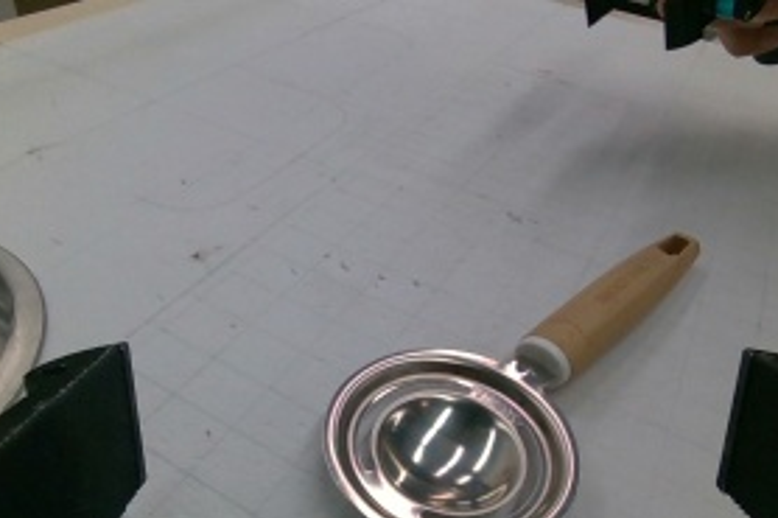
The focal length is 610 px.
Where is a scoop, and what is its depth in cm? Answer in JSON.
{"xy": [449, 443], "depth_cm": 18.2}
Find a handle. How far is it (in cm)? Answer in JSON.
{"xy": [580, 329], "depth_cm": 20.6}
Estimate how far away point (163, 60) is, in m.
0.39
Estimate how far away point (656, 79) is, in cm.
44.7
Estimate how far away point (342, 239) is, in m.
0.26
